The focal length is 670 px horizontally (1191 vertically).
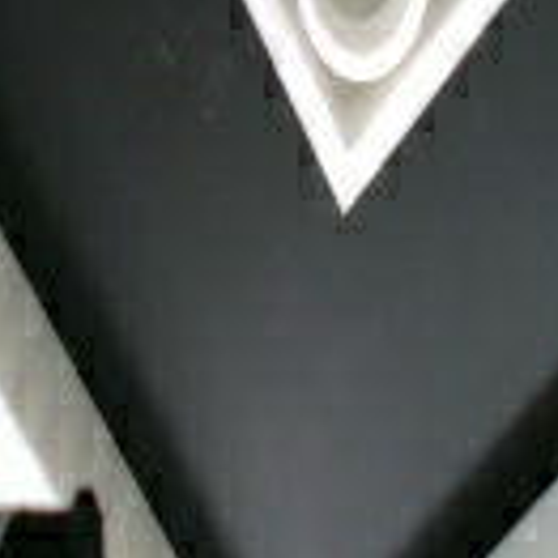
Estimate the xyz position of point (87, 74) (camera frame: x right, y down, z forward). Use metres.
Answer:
(-0.052, -0.032, 0.188)

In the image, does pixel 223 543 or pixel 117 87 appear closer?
pixel 117 87

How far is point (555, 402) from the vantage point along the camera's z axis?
202 mm

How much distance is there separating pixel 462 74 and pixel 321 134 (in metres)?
0.050

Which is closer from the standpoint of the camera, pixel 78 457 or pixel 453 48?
pixel 453 48

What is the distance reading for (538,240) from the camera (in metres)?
0.192

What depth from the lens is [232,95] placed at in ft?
0.615

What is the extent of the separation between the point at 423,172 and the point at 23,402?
0.112 m

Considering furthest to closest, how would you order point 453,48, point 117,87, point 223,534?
point 223,534
point 117,87
point 453,48

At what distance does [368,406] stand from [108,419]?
0.078m

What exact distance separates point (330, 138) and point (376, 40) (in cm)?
1.7

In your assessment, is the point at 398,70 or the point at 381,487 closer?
the point at 398,70

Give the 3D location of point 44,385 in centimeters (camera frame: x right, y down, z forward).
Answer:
(-6.2, 1.6, 18.9)

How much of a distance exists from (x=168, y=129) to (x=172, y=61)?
0.011 meters

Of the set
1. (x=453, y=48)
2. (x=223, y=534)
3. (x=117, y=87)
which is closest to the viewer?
(x=453, y=48)

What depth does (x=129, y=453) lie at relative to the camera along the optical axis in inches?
8.31

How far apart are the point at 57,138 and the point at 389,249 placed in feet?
0.312

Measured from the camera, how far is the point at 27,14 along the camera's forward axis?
0.611 ft

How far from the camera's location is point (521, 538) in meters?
0.202

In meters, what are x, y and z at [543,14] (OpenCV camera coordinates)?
(0.073, -0.041, 0.178)

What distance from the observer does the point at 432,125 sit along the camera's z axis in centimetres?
18.6

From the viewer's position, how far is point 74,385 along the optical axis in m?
0.198

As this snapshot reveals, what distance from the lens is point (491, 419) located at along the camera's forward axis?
204 mm
